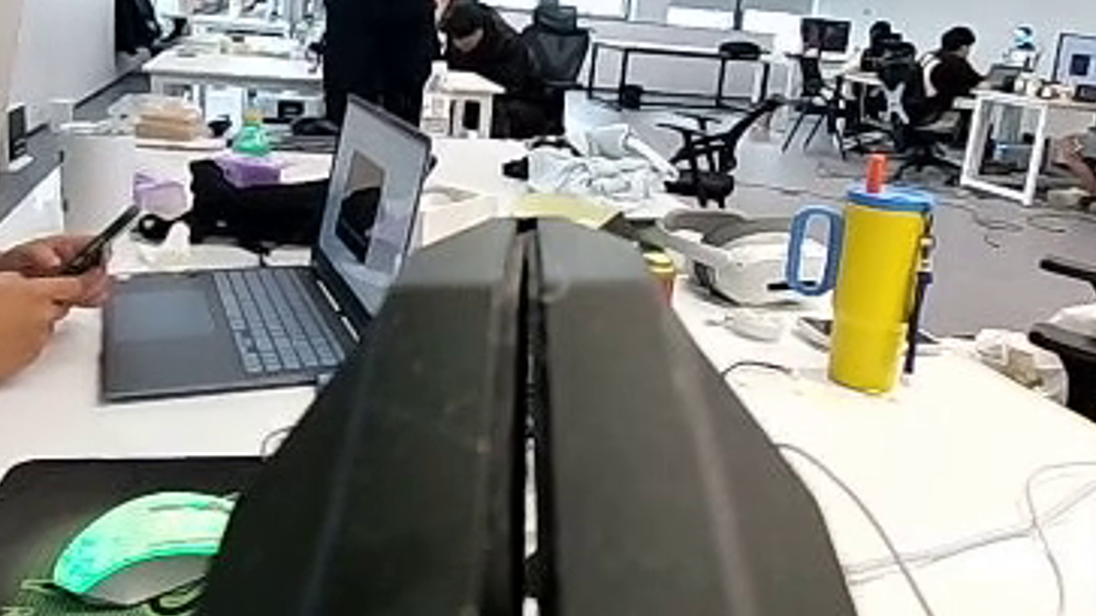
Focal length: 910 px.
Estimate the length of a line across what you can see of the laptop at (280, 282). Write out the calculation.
Real span ≈ 33.3 cm
Opposite edges: (130, 400), (428, 168)
Span in the image = √((428 − 130)² + (400 − 168)²) = 378 px
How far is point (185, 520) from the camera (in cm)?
58.1
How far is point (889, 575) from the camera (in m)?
0.642
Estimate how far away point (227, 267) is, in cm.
115.0
